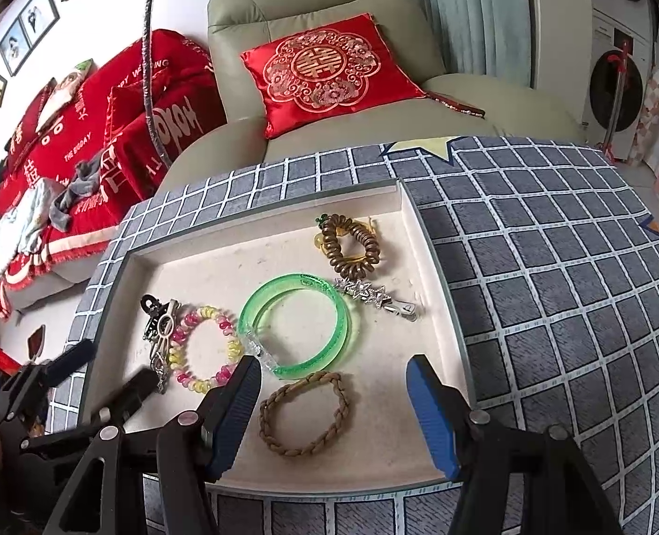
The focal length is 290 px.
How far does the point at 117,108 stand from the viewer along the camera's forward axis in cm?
65.0

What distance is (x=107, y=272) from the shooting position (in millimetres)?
316

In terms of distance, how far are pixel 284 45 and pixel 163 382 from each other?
2.819ft

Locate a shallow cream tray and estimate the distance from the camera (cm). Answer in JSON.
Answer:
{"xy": [434, 271], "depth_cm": 17.2}

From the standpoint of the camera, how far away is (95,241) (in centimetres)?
82.5

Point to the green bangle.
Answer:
[293,325]

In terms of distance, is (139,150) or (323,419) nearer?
(323,419)

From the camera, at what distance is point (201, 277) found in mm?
250

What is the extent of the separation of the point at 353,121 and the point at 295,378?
58.2 cm

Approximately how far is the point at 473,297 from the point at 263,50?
2.857ft

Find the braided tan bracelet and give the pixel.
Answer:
[306, 413]

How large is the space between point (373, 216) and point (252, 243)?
0.370ft

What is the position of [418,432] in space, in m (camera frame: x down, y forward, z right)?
(0.092, 0.138, 0.050)

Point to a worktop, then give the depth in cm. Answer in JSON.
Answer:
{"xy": [575, 297], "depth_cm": 15.9}

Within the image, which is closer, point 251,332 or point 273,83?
point 251,332

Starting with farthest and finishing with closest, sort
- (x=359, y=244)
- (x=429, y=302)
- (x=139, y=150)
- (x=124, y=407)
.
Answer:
(x=139, y=150), (x=359, y=244), (x=429, y=302), (x=124, y=407)

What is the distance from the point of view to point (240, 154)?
23.14 inches

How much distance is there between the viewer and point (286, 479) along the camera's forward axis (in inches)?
5.30

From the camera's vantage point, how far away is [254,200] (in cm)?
31.0

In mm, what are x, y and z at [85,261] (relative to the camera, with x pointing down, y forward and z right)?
(-53, 941, -1084)

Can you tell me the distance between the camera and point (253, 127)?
2.364ft

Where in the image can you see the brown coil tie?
[350, 245]
